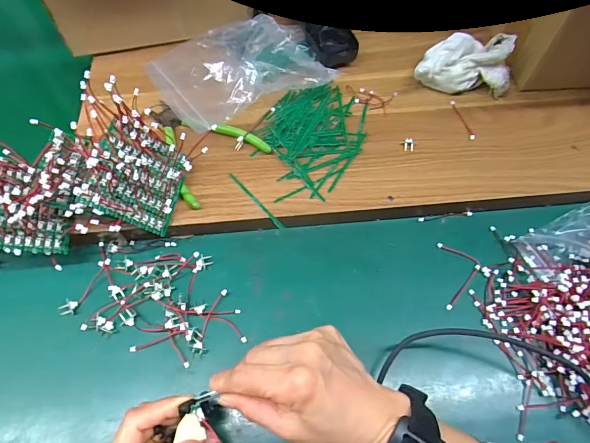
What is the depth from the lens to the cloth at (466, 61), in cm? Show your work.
Opposite edges: (413, 70), (509, 79)
Actual size across the view: about 11.1 cm
Size in the image = sqrt((509 - 413)^2 + (79 - 70)^2) = 96 px
Focal length: about 390 px
Depth = focal length * actual size / size in the image = 390 * 11.1 / 96 = 45.1 cm
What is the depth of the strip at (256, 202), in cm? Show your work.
Opposite edges: (230, 173), (282, 229)
Actual size across the view: about 7.7 cm
Size in the image = sqrt((282 - 230)^2 + (229 - 173)^2) = 76 px
Depth = focal length * actual size / size in the image = 390 * 7.7 / 76 = 39.5 cm
